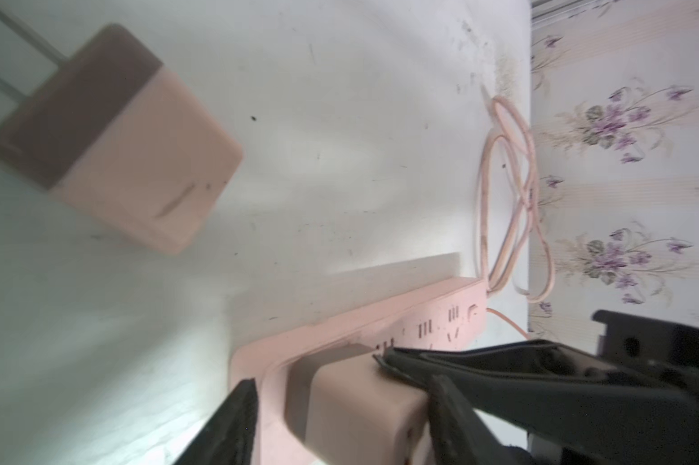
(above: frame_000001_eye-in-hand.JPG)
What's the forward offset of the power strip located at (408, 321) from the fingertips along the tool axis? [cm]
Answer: Roughly 6.5 centimeters.
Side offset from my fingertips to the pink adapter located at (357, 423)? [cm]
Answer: Estimate: 0.4 centimeters right.
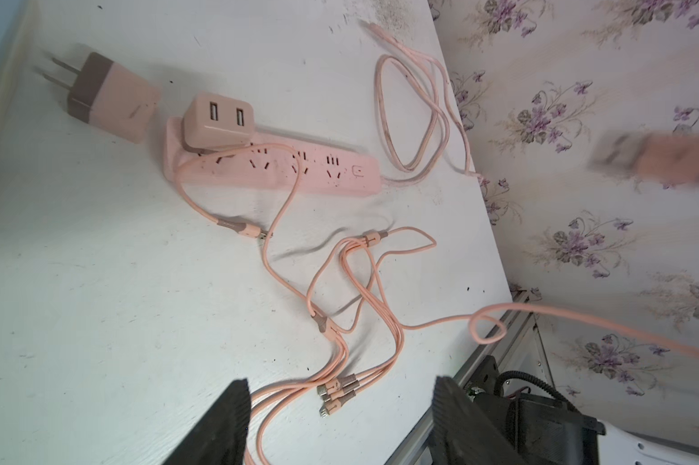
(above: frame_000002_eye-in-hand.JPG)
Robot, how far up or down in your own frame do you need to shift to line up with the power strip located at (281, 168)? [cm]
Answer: Moving 0.3 centimeters up aligns it.
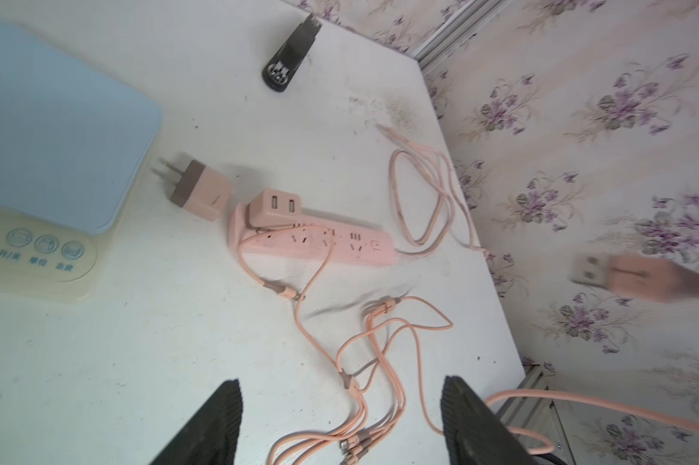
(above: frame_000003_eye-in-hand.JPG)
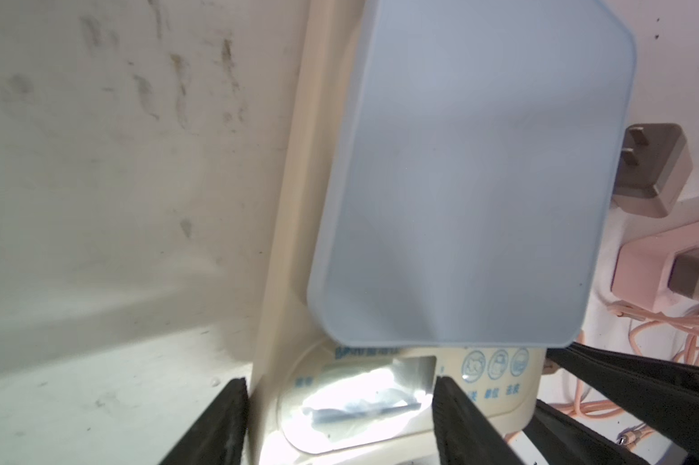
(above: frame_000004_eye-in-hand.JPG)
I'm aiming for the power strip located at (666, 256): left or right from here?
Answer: Hmm, right.
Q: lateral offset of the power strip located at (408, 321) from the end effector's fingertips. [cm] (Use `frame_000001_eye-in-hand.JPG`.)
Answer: My estimate is 3.5 centimeters right.
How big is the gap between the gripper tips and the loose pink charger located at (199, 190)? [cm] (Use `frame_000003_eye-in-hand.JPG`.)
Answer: Distance is 25.0 centimeters.
